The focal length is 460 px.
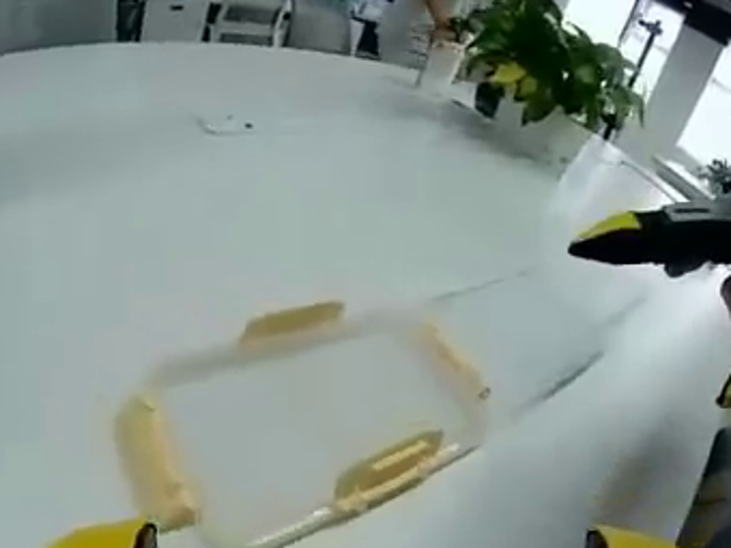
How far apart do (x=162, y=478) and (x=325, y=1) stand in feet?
9.71

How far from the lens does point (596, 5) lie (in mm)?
4892

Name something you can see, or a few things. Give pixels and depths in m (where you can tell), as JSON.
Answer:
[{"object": "clear rectangular plastic food container", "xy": [302, 428]}, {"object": "white tabletop", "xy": [18, 284], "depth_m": 0.232}]

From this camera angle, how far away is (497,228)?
1.639ft

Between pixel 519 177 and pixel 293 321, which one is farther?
pixel 519 177

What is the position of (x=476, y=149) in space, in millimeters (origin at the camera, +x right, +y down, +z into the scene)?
(189, -219, 755)

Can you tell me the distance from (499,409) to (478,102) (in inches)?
37.41

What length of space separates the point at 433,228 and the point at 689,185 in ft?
10.61

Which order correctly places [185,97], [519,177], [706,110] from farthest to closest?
[706,110] > [519,177] > [185,97]

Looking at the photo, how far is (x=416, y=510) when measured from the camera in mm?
199

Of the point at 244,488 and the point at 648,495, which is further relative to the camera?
the point at 648,495

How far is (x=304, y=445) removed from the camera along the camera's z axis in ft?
0.69

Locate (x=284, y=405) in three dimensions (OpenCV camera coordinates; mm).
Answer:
(-43, 68, 229)

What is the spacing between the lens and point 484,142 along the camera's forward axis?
0.82m

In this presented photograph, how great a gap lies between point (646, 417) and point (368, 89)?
2.647 feet

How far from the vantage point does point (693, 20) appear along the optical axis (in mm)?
4098

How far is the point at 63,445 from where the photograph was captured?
167mm

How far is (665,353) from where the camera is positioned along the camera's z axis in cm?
40.7
